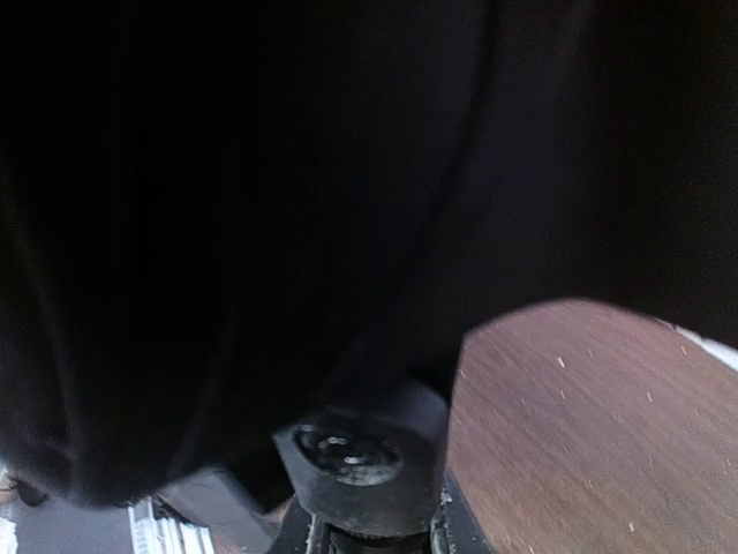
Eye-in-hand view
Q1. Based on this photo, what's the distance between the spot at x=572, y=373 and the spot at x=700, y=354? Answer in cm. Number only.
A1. 21

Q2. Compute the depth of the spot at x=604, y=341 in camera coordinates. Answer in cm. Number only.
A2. 50

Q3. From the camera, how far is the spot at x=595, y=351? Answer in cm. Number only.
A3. 49

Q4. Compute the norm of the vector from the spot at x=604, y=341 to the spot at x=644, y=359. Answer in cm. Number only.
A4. 7

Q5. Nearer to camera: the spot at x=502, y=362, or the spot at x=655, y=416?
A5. spot at x=655, y=416

